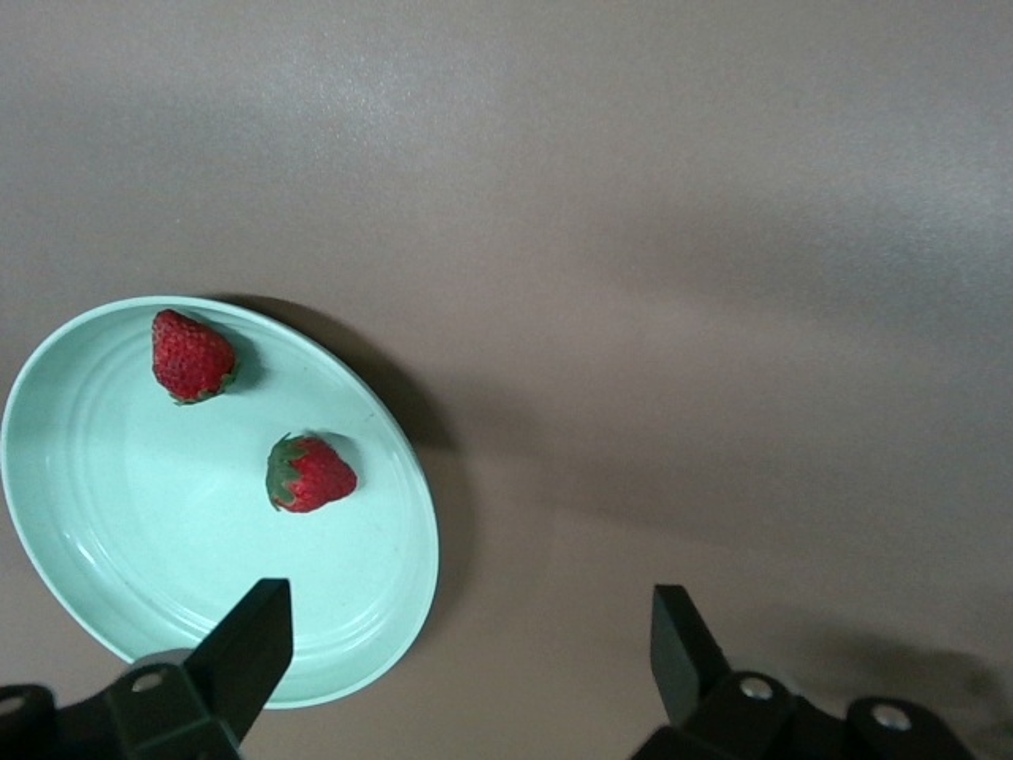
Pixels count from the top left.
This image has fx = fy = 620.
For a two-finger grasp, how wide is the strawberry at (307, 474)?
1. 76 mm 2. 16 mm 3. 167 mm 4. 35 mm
4.
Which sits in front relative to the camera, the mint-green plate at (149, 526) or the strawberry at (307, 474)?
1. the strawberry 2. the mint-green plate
1.
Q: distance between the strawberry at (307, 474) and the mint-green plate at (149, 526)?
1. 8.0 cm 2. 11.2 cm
2.
